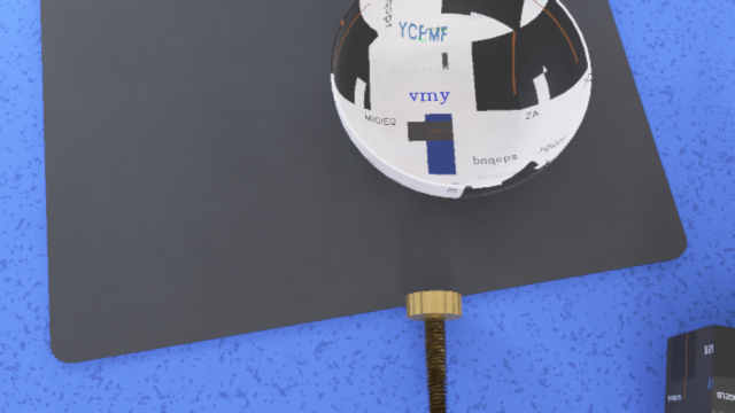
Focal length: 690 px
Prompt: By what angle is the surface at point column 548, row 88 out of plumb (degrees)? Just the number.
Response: 42

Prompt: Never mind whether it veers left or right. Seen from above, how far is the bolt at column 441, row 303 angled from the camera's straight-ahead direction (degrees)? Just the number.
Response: 1

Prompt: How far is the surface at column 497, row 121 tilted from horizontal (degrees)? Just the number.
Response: 0

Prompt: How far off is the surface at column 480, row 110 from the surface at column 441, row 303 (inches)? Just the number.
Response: 4.9

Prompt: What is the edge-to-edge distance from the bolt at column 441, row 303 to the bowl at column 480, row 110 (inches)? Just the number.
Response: 1.9

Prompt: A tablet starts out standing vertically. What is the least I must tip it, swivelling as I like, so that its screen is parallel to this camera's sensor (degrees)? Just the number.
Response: 72

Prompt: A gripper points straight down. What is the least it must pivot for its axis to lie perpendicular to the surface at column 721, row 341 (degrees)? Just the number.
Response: 0

